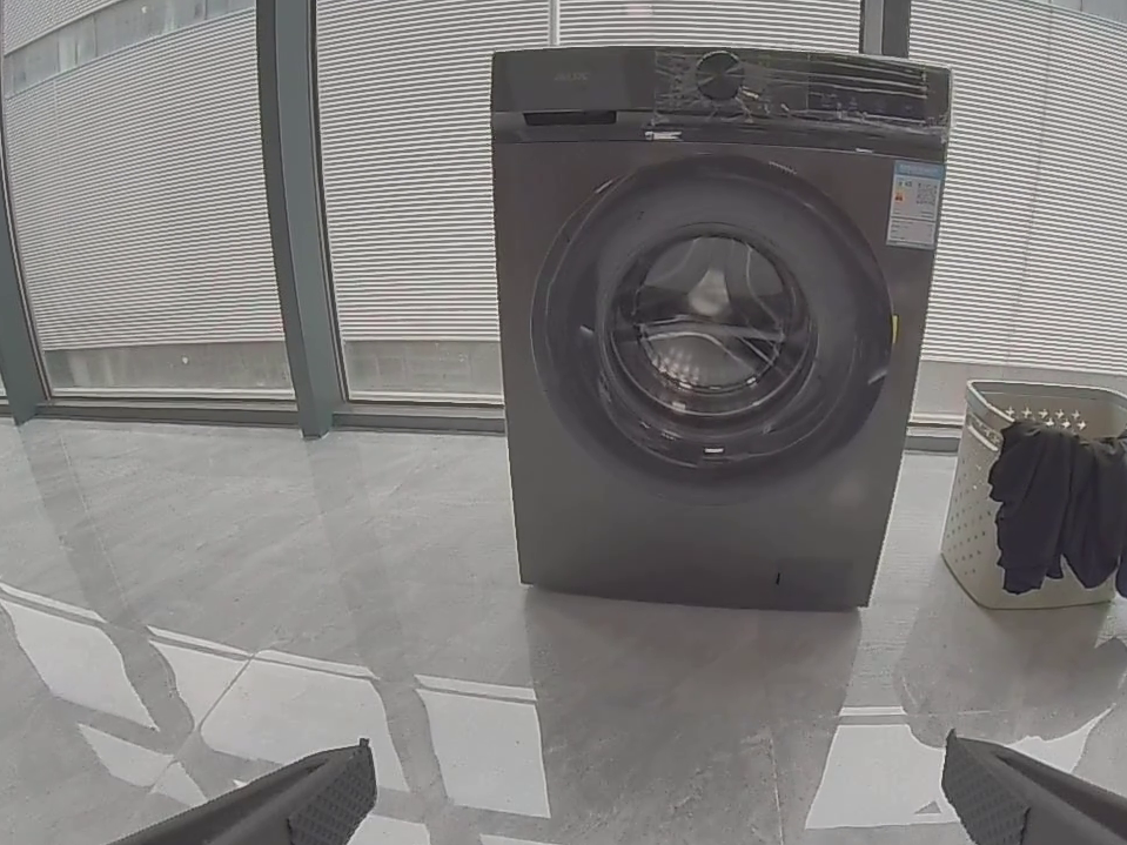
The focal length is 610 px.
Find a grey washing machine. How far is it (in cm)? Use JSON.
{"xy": [712, 223], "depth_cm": 74.5}
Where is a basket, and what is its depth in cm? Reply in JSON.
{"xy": [1058, 406], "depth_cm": 105.5}
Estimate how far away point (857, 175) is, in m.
0.70
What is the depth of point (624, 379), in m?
0.85
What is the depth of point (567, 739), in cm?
74.8
